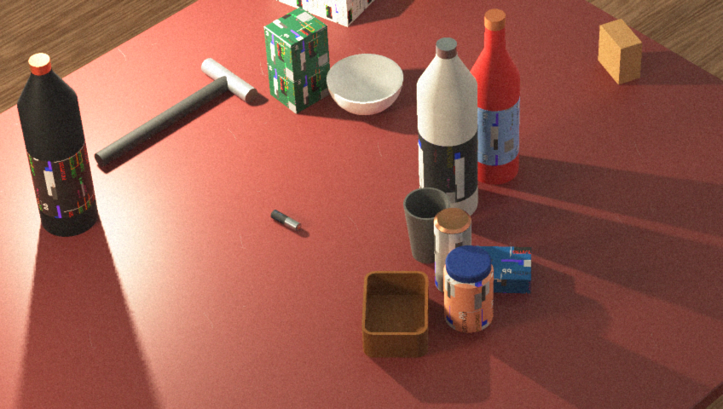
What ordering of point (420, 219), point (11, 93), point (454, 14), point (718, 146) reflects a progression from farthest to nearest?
point (11, 93)
point (454, 14)
point (718, 146)
point (420, 219)

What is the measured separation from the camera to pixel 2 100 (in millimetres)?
4535

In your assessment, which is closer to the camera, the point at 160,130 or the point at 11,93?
the point at 160,130

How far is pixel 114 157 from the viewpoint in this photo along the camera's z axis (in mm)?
3172

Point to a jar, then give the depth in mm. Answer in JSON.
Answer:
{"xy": [468, 289], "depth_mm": 2820}

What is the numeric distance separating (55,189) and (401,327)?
21.88 inches

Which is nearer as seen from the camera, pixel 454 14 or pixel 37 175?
pixel 37 175

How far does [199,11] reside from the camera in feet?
11.32

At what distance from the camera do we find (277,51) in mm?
3194

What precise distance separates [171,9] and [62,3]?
26.4 cm

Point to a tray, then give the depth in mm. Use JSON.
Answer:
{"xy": [396, 314], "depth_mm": 2917}

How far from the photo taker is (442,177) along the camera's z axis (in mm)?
2993

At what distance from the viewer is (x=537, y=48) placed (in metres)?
3.34

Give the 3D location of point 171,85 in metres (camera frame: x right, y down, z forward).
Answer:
(-0.311, -0.195, 3.313)

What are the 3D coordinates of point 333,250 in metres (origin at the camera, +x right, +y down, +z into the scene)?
(-0.041, 0.069, 3.021)

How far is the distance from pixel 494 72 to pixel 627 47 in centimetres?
34.1

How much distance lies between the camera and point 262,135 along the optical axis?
321.6 centimetres

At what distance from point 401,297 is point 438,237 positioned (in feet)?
0.41

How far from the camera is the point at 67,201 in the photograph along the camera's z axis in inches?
118.77
